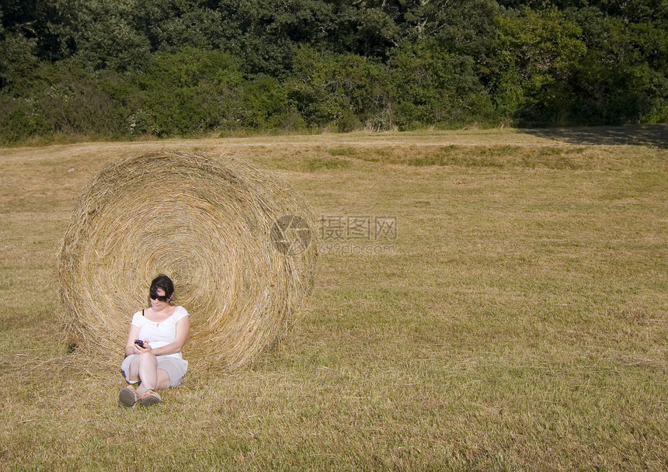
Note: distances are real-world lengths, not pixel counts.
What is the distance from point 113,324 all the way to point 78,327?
0.32m

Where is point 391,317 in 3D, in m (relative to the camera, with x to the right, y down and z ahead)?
(0.67, 0.93, 8.66)

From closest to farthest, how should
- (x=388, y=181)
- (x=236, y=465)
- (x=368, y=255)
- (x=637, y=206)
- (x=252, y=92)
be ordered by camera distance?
1. (x=236, y=465)
2. (x=368, y=255)
3. (x=637, y=206)
4. (x=388, y=181)
5. (x=252, y=92)

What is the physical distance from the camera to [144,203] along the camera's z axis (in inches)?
293

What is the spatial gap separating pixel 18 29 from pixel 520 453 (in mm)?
32883

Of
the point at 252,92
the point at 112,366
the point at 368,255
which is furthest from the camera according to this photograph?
the point at 252,92

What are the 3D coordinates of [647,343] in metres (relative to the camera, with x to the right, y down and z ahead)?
(3.13, 1.07, 7.51)

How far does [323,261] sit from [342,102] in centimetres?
1756

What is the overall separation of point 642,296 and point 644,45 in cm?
2114

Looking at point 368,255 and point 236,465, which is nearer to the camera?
point 236,465

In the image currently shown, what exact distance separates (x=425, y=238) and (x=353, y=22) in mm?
21625

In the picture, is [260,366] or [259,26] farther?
[259,26]

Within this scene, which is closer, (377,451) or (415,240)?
(377,451)

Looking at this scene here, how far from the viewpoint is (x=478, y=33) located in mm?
30688

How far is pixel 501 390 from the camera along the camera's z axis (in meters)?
6.25

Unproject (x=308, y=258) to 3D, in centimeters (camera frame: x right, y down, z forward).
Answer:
(-26, 23, 765)

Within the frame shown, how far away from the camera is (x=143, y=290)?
295 inches

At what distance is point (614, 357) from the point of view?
23.3 ft

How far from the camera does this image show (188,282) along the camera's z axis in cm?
749

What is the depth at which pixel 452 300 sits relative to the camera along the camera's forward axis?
30.5 feet

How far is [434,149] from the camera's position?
21.9 metres

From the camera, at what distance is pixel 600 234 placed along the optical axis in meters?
13.3

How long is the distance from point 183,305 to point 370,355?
1889 millimetres
